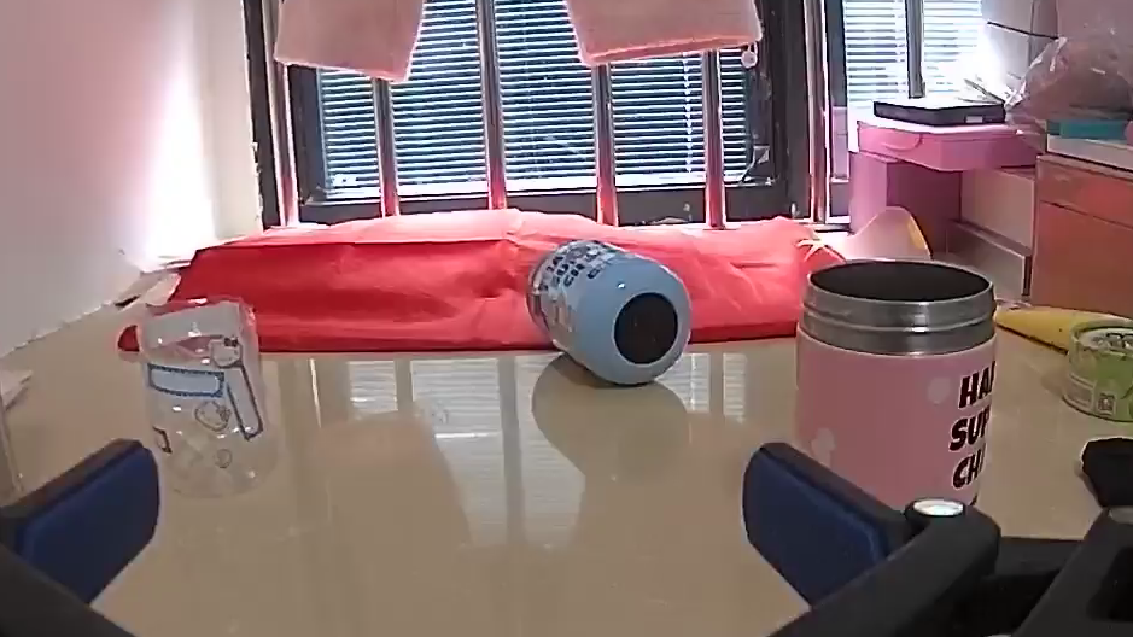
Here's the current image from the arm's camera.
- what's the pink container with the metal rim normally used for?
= It's normally used for holding drinks.
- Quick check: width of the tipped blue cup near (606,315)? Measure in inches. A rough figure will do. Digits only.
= 3
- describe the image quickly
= A gripper with blue pads reaches over a glossy tabletop holding a clear cup, a light blue cup on its side and an open pink container, with red material and a barred window behind.
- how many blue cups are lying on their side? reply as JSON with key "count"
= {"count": 1}
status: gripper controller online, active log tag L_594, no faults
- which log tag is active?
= The active log tag is L_594.
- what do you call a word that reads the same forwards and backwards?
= a palindrome
